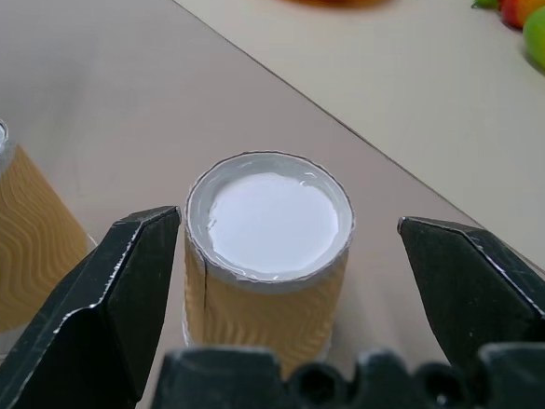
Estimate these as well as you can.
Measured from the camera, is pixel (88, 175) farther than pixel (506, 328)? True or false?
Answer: true
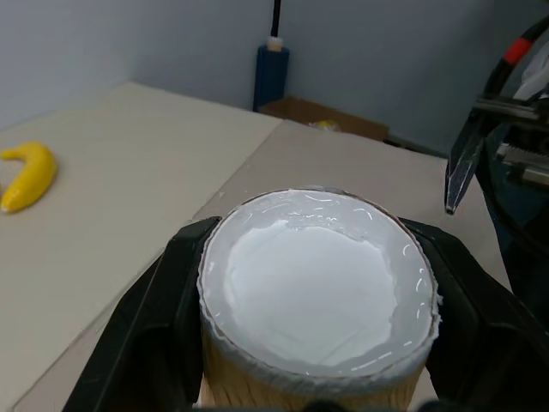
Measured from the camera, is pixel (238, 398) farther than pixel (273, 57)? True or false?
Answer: false
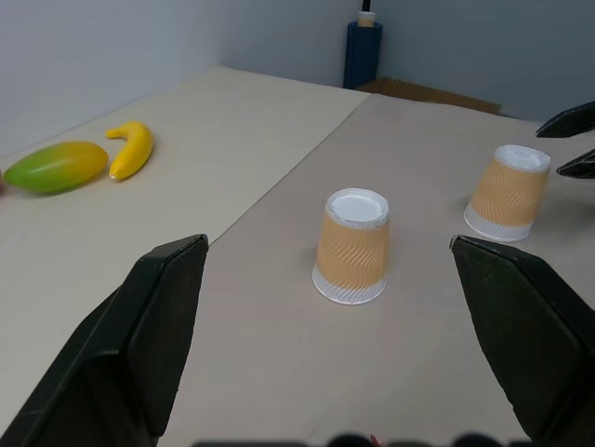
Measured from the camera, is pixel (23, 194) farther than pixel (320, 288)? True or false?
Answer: true
